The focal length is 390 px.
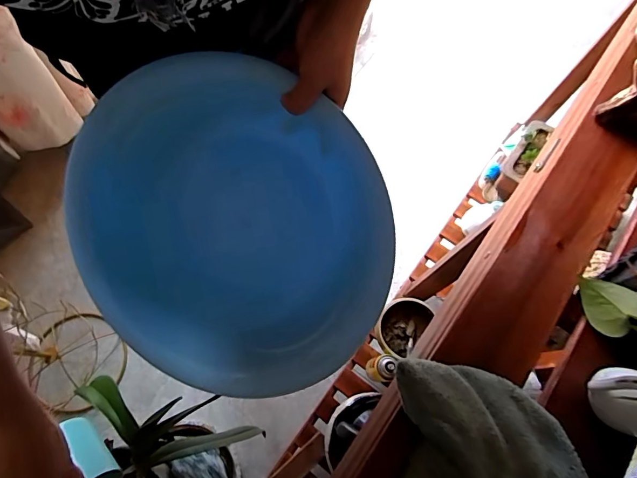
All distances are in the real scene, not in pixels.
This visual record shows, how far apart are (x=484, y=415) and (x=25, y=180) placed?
5.080 feet

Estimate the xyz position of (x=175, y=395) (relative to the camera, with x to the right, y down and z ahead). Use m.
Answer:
(-0.401, 0.435, 1.042)

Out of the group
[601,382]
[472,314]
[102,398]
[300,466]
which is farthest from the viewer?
[300,466]

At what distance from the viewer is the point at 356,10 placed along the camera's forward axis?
1.145 ft

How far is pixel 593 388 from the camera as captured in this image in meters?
0.36

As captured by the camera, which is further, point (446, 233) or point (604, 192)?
point (446, 233)

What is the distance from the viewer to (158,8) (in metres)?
0.23

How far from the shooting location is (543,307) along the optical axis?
420 mm

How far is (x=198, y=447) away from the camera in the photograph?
1.919 feet

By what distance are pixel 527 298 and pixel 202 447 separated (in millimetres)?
508

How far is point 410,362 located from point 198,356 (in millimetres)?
263

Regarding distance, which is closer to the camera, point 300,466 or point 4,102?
point 300,466

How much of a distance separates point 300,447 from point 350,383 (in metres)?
0.20

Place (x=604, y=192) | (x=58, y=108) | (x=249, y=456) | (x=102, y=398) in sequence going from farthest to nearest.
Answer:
1. (x=58, y=108)
2. (x=249, y=456)
3. (x=102, y=398)
4. (x=604, y=192)

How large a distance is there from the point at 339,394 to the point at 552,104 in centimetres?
103.7

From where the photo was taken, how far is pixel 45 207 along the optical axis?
126.1 cm

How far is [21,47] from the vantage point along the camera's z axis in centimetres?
97.1

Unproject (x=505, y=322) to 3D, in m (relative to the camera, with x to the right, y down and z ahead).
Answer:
(0.187, 0.085, 0.410)

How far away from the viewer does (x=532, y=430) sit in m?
0.35

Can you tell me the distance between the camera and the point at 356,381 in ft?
3.26

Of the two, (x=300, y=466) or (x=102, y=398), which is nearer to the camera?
(x=102, y=398)

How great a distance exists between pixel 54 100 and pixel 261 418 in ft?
3.74

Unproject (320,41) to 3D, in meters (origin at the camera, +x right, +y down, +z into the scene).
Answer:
(0.000, -0.183, 0.360)
